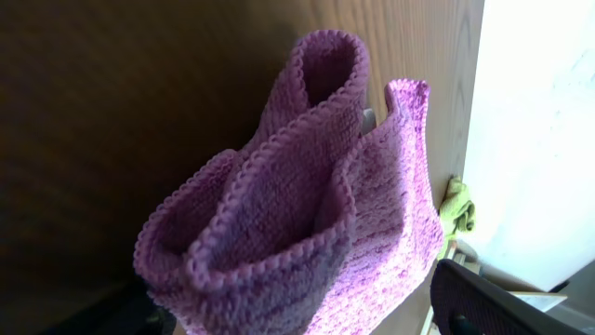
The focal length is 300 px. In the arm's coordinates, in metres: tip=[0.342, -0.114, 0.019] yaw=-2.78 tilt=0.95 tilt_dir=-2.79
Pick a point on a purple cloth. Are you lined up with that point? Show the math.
Purple cloth: pixel (327, 200)
Spot straight below the gripper: (224, 234)
Offset right in the image ≈ -0.002 m
Offset up in the image ≈ 0.033 m
Image right, in the arm's axes = (cos(yaw), sin(yaw)) = (cos(-2.78), sin(-2.78)) = (-0.935, -0.354)
Image up, in the arm's axes = (-sin(yaw), cos(yaw)) = (0.354, -0.935)
Move = offset right · image right + offset up · image up = -0.002 · (-0.935, -0.354) + 0.033 · (0.354, -0.935) = (0.014, -0.030) m
Goal = tip + move = (0.342, -0.114) + (0.014, -0.030) = (0.356, -0.144) m
Distance to move = √(0.014² + (-0.030)²) = 0.033 m
Lined up (within 0.02 m)? 0.033 ≥ 0.02, so no
